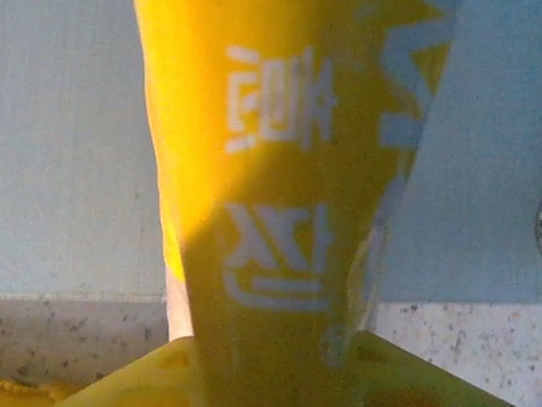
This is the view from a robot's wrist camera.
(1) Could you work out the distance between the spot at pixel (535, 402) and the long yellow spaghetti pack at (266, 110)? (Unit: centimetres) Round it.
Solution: Around 20 cm.
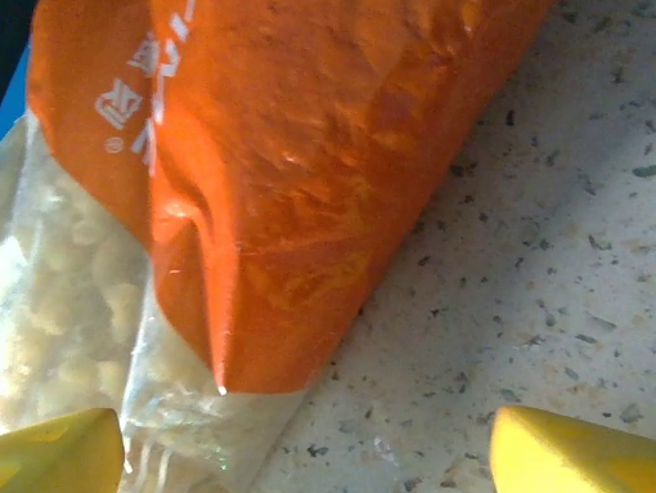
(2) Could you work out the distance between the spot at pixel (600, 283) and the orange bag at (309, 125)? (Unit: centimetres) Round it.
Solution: Around 6 cm.
